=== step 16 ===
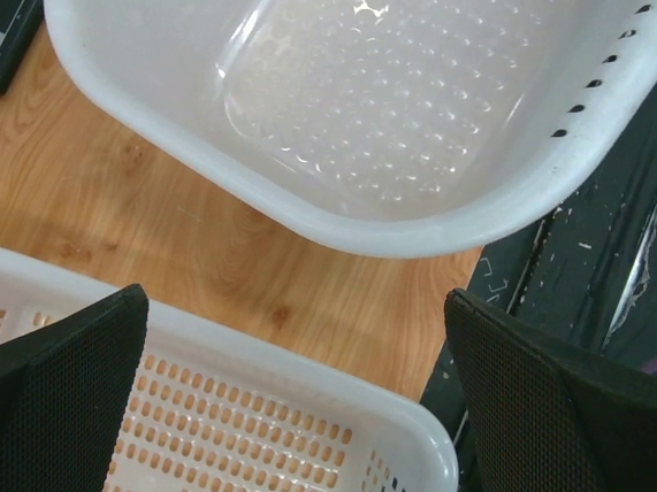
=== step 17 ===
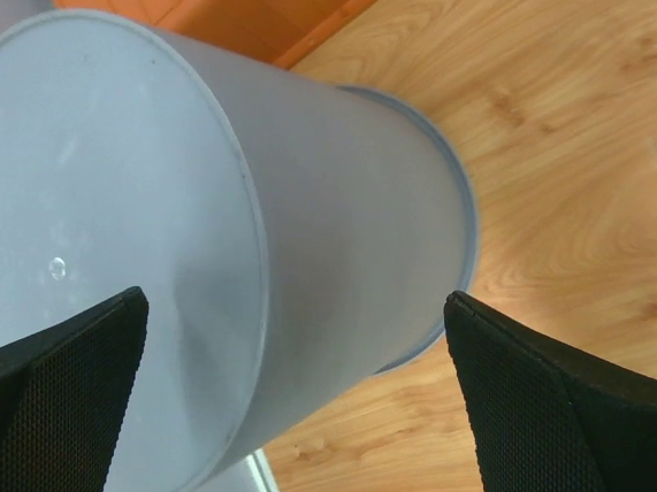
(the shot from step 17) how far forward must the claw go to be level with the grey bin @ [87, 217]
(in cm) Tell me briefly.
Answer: 4 cm from the fingertips.
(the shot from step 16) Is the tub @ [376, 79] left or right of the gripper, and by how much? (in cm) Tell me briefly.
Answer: About 6 cm to the right, I think.
